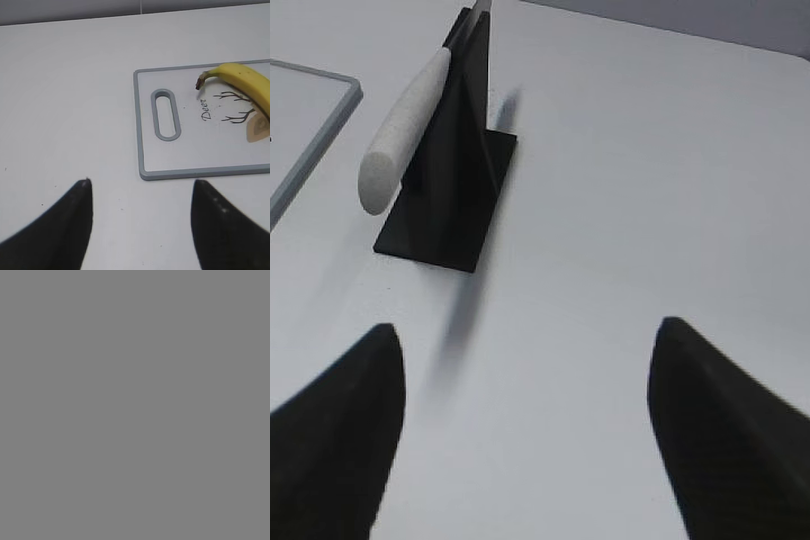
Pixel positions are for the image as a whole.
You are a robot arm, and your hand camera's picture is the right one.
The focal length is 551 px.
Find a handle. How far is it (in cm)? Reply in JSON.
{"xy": [405, 129], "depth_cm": 29.0}
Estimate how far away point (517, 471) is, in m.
0.330
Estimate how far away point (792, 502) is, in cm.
6.7
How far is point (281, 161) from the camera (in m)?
0.451
